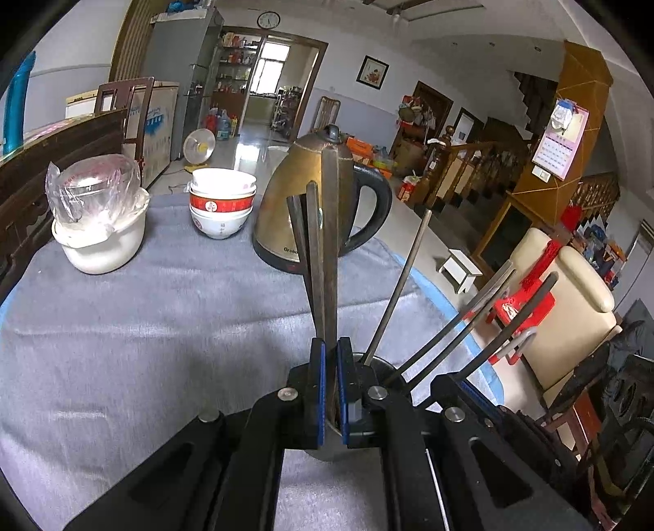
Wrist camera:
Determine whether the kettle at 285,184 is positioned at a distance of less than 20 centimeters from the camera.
No.
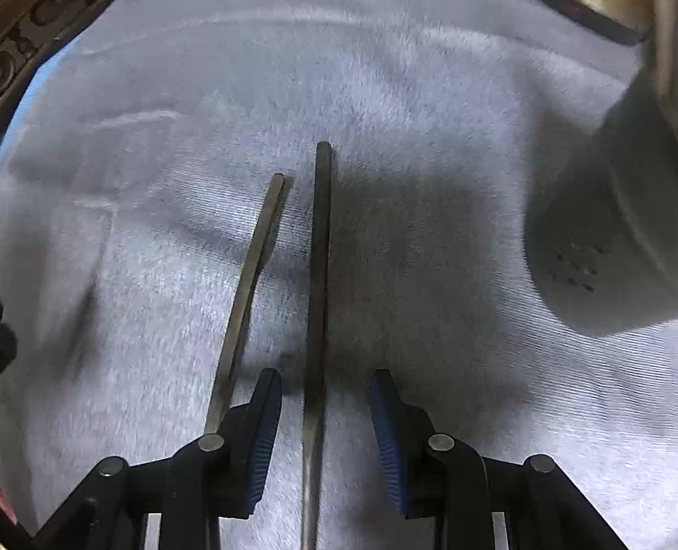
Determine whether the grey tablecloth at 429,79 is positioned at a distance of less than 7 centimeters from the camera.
No.
